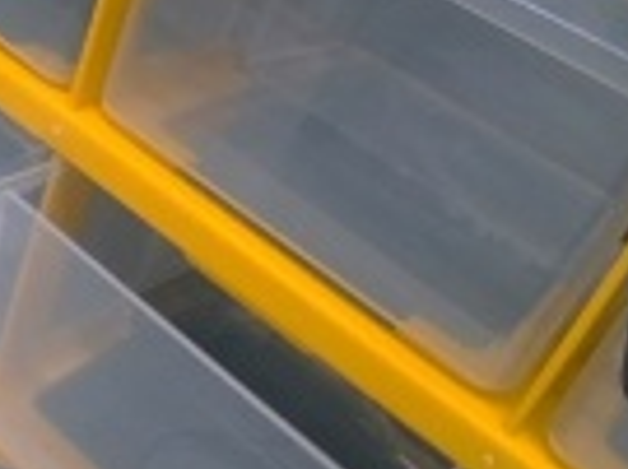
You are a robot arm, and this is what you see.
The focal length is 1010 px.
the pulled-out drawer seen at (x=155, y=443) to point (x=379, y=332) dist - 5.7 cm.
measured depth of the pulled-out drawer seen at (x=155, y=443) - 22.9 cm.
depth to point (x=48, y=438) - 25.0 cm.
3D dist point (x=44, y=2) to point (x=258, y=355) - 9.8 cm.
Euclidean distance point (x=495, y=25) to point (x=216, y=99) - 6.5 cm.
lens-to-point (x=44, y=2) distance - 23.6 cm.
